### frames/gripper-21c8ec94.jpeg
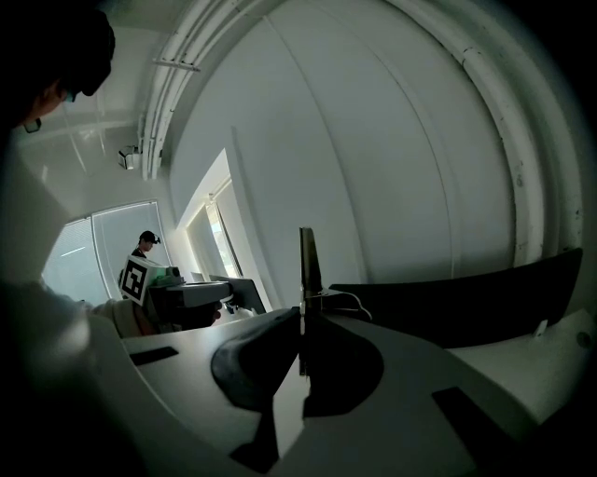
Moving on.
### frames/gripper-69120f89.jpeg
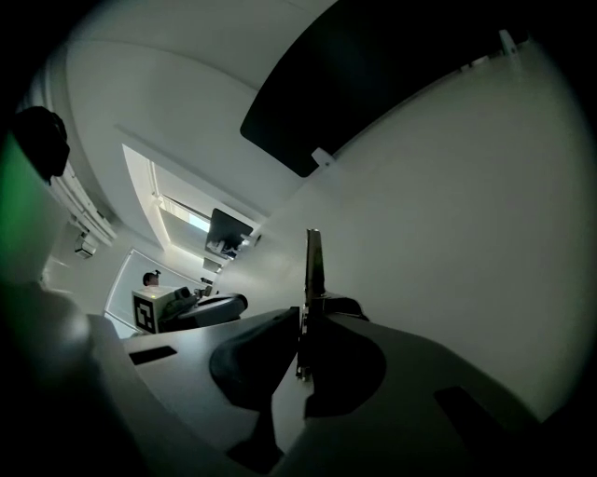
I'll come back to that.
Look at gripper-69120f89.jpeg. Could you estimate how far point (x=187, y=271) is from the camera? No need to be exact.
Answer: 196 cm
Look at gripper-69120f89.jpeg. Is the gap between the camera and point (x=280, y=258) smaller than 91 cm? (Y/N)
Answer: Y
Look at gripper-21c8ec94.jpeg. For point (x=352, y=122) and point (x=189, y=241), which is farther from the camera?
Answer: Point (x=189, y=241)
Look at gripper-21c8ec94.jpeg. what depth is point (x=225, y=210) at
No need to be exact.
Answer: 111 cm
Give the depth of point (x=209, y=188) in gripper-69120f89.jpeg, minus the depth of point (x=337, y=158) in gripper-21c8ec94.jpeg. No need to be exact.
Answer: 19 cm
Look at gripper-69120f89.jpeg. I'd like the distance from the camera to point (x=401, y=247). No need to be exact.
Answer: 13 cm
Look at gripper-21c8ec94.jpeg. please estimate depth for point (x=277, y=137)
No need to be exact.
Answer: 50 cm
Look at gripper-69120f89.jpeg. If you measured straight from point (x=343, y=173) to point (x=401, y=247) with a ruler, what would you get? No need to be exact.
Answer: 22 cm
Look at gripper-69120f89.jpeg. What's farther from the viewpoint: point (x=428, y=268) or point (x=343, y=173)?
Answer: Point (x=343, y=173)
